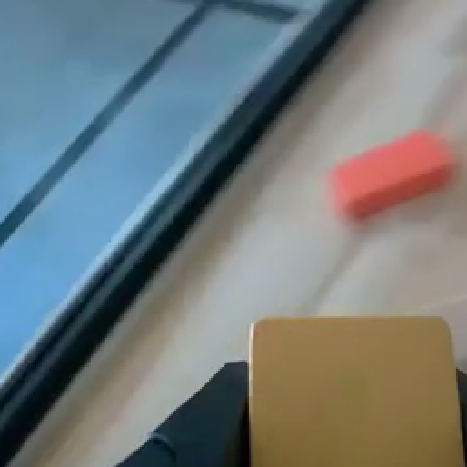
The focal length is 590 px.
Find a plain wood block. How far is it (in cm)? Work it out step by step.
Location: (357, 433)
Opposite edges: (249, 423), (458, 420)
Span in pixels = sqrt((458 - 249)^2 + (423 - 420)^2) = 209 px
True span: about 3.0 cm
Distance from the camera = focal length * true span / span in pixels = 590 * 3.0 / 209 = 8.5 cm
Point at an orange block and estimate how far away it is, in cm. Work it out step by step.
Location: (400, 169)
Opposite edges: (333, 196), (450, 151)
Span in pixels = sqrt((450 - 333)^2 + (196 - 151)^2) = 125 px
True span: about 6.3 cm
Distance from the camera = focal length * true span / span in pixels = 590 * 6.3 / 125 = 29.7 cm
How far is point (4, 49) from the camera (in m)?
2.289
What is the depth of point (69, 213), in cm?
168.8
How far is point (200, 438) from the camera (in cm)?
7.4
